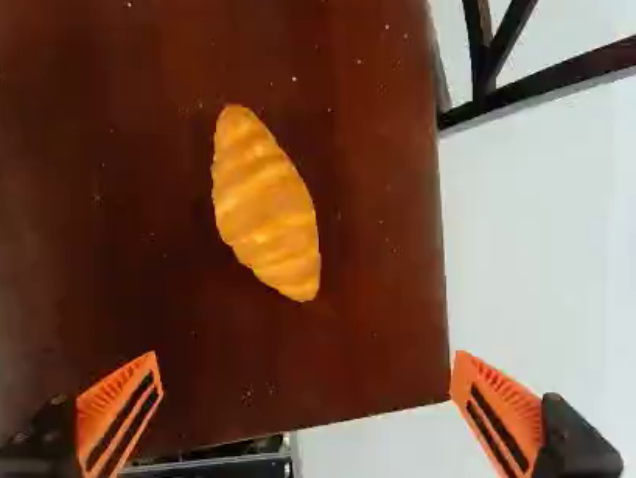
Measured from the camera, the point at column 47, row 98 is 260 millimeters away.
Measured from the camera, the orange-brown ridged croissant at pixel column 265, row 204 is 247 millimeters away.
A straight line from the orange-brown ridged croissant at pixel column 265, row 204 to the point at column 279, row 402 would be 168 millimeters long.
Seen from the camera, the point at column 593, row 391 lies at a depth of 1184 millimeters.
